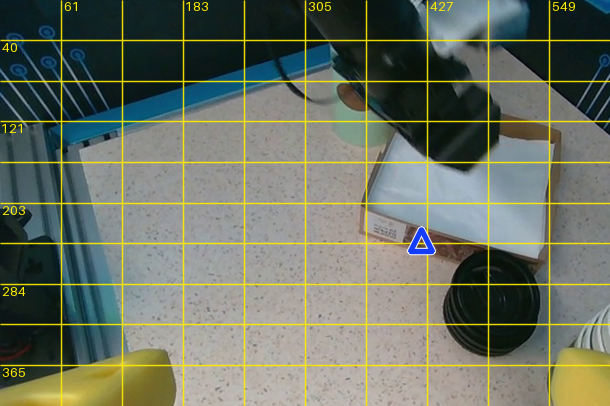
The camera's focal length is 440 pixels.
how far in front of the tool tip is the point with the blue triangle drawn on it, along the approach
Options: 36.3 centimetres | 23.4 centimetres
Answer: 36.3 centimetres
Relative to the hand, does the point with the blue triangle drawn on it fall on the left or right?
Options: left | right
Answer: right
